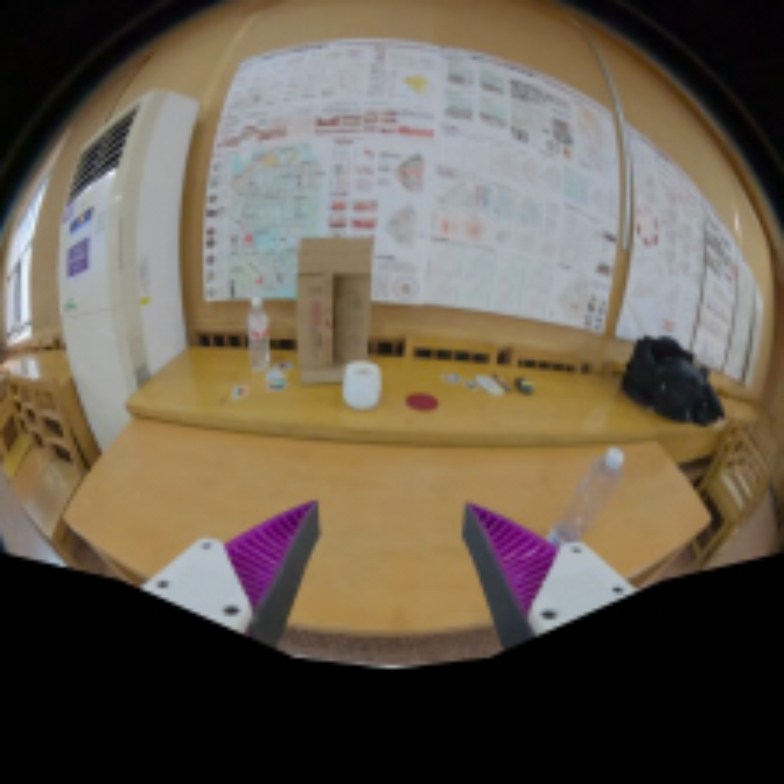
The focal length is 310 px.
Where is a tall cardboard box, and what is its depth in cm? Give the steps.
Location: (334, 281)
Opposite edges: (299, 311), (369, 311)
Size in the image = 369 - 299 = 70 px
True size ≈ 21.2 cm
Distance from the camera = focal length * true size / size in the image = 310 * 21.2 / 70 = 93.9 cm
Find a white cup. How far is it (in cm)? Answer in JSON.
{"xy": [362, 379], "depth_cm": 72.2}
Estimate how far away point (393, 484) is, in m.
0.622
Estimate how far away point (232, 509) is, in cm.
50.2
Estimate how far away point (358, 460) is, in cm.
67.8
